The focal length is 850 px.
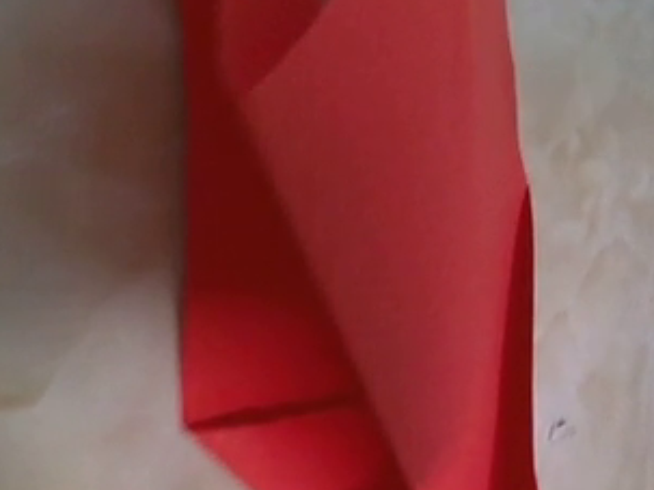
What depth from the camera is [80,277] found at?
111 millimetres

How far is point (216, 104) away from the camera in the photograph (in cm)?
12.3

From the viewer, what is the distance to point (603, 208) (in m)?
0.215

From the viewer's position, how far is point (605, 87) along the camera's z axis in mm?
211

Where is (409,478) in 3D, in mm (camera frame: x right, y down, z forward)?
(14, 41, 145)

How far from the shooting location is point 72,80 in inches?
4.33

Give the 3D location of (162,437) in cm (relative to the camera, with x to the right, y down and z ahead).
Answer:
(-2.3, 2.7, 12.1)

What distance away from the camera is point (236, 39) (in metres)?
0.124

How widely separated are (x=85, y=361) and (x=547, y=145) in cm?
12.0

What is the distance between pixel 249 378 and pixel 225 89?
0.139 feet

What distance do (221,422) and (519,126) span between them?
9.5 cm

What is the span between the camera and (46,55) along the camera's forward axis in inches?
4.23

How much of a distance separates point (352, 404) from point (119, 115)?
6.0 cm

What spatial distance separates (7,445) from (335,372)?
5.2cm

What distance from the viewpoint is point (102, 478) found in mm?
114

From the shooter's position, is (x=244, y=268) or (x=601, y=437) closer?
(x=244, y=268)

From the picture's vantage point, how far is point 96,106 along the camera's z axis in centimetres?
11.2

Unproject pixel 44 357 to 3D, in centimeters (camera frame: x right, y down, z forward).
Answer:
(-3.5, 1.4, 10.8)

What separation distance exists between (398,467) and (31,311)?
2.74 inches
